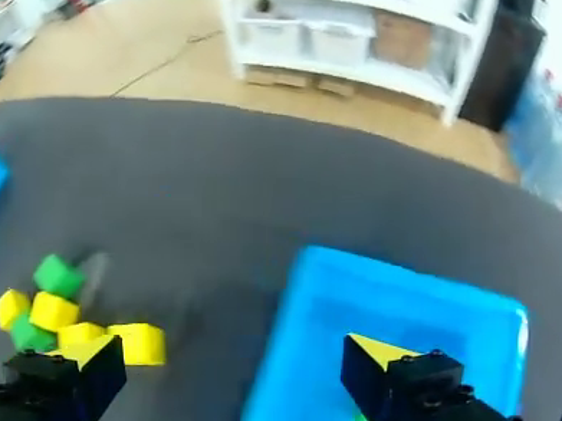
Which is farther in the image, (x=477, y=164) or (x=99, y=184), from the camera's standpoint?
(x=477, y=164)

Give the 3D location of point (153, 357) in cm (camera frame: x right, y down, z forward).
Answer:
(-9.2, 10.7, 19.0)

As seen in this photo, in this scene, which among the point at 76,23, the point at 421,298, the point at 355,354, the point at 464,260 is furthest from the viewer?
the point at 76,23

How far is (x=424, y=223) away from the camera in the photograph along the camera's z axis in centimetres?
26.4

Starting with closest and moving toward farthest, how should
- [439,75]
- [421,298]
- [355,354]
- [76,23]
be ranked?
[355,354] < [421,298] < [439,75] < [76,23]

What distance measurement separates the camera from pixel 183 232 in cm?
26.7

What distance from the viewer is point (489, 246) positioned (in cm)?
25.1

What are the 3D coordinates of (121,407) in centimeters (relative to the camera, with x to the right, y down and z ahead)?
(-12.8, 16.2, 18.6)

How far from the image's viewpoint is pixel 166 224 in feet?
0.890

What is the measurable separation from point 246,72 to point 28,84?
2.127 metres

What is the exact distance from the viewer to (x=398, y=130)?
128.7 cm

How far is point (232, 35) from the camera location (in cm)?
129.2

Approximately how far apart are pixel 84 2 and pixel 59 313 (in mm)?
4276

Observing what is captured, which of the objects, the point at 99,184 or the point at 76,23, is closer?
the point at 99,184

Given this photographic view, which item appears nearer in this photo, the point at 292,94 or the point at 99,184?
the point at 99,184

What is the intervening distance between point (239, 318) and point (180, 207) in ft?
0.398

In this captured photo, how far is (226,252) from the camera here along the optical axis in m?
0.256

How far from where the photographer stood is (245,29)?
51.96 inches

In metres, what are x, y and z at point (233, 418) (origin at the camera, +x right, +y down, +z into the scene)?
(-0.031, 0.155, 0.186)

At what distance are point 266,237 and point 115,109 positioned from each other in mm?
294

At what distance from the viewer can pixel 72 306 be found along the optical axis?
216 mm

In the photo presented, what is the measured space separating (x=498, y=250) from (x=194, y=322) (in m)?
0.296

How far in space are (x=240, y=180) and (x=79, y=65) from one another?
242.4 centimetres
